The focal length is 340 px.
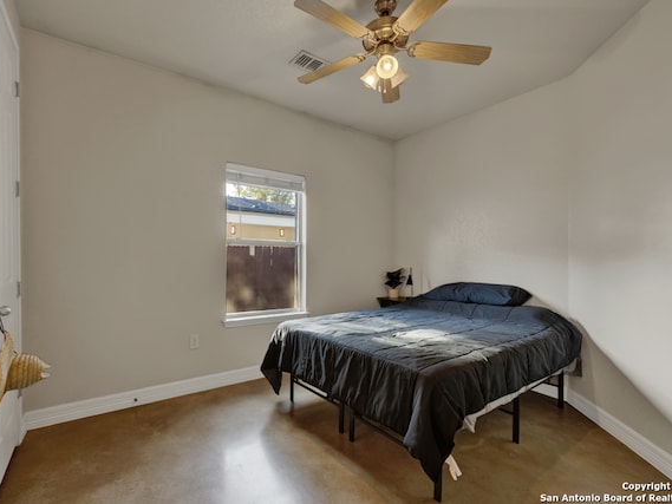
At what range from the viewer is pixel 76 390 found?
7.83 ft

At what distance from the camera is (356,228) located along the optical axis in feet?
13.6

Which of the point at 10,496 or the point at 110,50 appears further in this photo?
the point at 110,50

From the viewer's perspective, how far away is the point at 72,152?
2389mm

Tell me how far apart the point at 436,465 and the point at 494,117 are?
10.7 ft

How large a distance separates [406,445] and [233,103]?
3.12 metres

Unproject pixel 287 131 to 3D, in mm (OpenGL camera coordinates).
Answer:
(-522, 1279, -3537)

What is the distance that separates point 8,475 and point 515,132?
453cm

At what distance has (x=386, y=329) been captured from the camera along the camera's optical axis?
2.53 m

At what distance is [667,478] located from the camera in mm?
1929

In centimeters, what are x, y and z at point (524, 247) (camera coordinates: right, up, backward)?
(177, 5, -324)

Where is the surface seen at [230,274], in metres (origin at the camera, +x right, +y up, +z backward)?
(-1.04, -0.22, -3.26)

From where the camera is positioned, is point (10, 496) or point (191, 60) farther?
point (191, 60)

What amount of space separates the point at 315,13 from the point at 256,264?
233 cm

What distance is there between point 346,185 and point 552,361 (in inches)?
105

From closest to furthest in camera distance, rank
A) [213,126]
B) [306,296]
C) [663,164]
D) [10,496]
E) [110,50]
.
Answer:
1. [10,496]
2. [663,164]
3. [110,50]
4. [213,126]
5. [306,296]

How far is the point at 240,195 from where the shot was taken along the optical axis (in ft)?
10.9

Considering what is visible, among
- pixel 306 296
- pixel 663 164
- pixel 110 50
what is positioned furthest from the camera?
pixel 306 296

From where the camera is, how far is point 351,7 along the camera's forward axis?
211 cm

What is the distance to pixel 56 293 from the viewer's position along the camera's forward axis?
2.33 m

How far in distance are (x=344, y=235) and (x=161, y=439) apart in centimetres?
265

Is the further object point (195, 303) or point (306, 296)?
point (306, 296)

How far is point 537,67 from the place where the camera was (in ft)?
9.27
